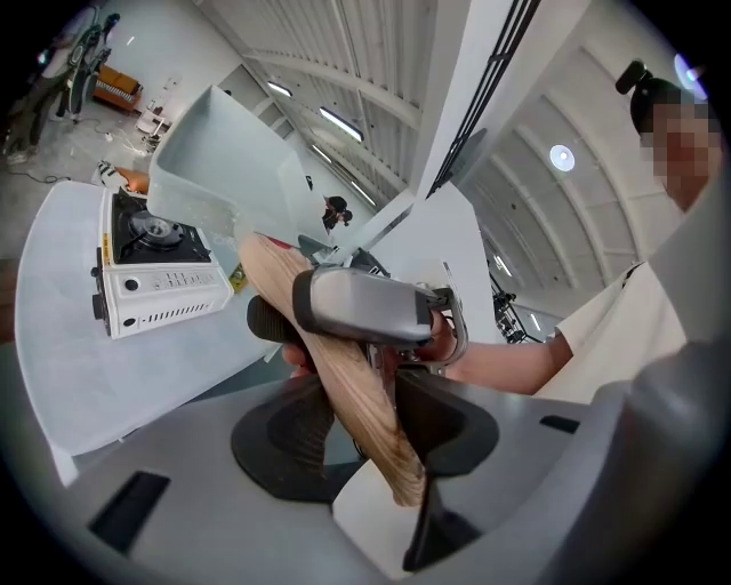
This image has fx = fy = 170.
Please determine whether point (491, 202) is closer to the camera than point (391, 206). no
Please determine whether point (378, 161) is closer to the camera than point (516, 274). yes
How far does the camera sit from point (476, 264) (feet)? 11.9 feet
